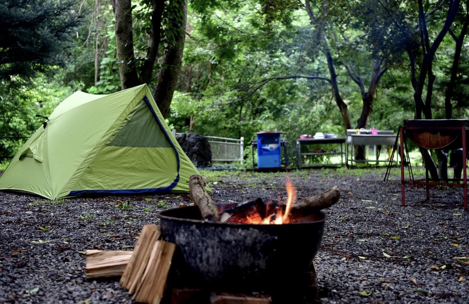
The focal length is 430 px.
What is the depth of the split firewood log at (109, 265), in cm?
241.2
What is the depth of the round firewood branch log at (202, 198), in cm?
246.7
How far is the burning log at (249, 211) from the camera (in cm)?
249.2
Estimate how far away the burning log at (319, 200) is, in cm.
248.4
